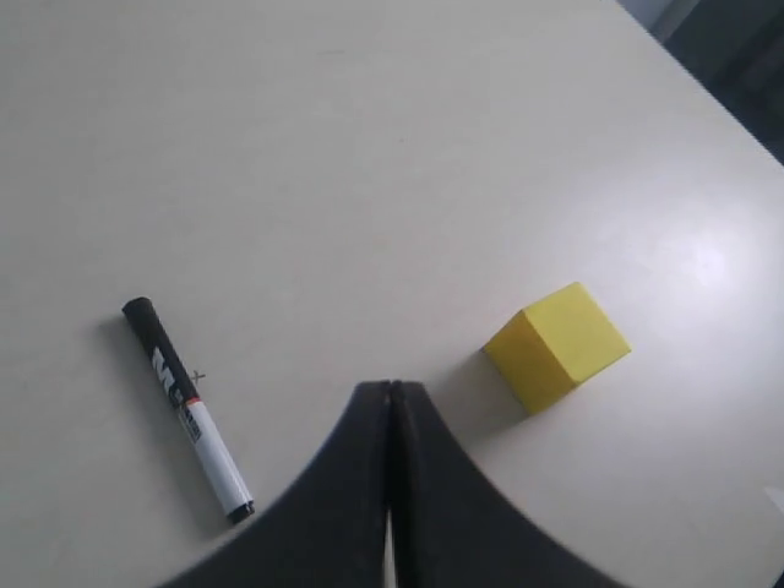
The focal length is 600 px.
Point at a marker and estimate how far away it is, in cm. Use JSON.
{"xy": [235, 499], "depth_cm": 33.6}
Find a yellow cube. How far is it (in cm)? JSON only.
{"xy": [559, 342], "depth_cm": 38.4}
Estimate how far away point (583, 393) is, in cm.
45.2
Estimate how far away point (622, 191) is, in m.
0.602
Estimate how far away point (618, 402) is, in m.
0.457
